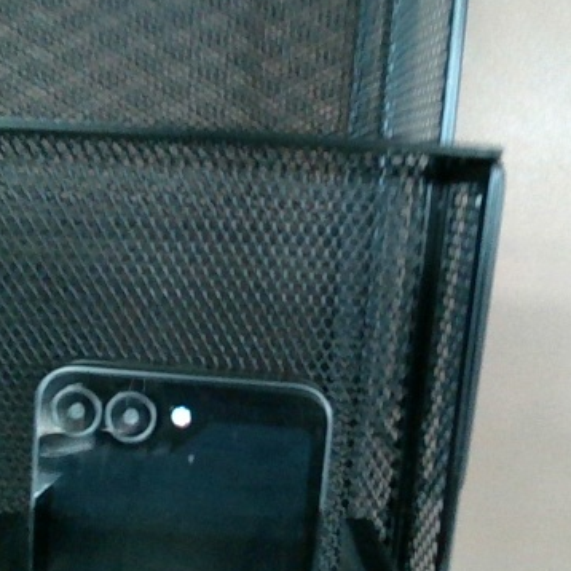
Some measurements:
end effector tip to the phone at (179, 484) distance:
0.8 inches
